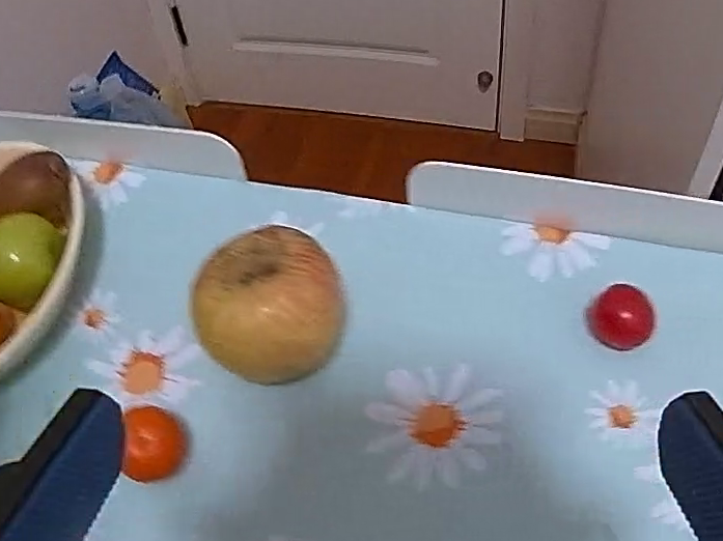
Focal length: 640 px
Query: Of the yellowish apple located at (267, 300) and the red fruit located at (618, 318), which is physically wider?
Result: yellowish apple
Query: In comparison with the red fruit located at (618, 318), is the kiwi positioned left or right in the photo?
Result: left
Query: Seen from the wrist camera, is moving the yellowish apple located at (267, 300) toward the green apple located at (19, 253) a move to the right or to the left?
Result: left
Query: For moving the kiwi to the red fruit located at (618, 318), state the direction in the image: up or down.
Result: down
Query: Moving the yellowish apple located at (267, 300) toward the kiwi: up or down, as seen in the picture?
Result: up
